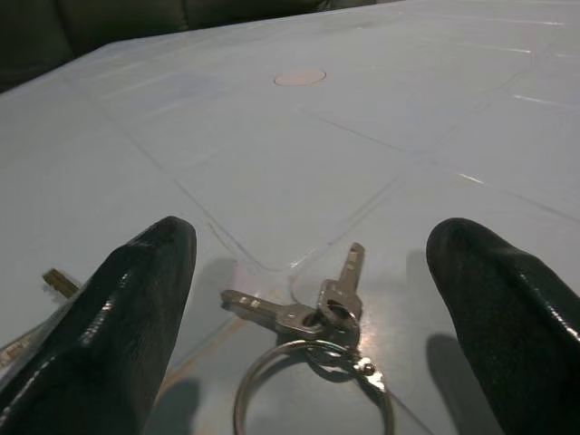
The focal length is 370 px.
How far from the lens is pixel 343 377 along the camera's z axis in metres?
0.103

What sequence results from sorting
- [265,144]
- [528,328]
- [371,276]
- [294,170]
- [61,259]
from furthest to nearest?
[265,144], [294,170], [61,259], [371,276], [528,328]

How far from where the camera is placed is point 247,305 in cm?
12.6

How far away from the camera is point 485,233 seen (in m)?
0.083

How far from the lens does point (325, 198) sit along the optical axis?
173 mm

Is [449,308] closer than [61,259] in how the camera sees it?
Yes

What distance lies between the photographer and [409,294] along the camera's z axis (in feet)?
0.397

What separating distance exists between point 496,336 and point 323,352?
0.170 ft

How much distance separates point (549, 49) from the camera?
0.311 metres

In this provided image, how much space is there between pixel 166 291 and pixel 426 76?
288 millimetres

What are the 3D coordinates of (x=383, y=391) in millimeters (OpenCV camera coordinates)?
(26, 48, 98)

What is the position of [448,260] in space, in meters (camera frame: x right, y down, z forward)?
(0.041, 0.012, 0.093)

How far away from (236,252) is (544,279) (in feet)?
0.358

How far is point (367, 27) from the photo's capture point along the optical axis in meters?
0.504

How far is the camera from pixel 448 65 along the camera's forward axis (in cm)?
31.3

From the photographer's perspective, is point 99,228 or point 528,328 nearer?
point 528,328

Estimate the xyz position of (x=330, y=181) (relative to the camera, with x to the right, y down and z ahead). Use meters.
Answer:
(0.021, -0.016, 0.185)

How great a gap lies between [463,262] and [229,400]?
72mm

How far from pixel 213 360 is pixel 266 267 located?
4.0 cm

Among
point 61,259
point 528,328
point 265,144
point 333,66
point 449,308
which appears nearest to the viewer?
point 528,328

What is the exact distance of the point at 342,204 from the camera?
0.550 ft

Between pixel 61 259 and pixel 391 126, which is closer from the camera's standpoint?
pixel 61 259

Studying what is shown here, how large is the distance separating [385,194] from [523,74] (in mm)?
188
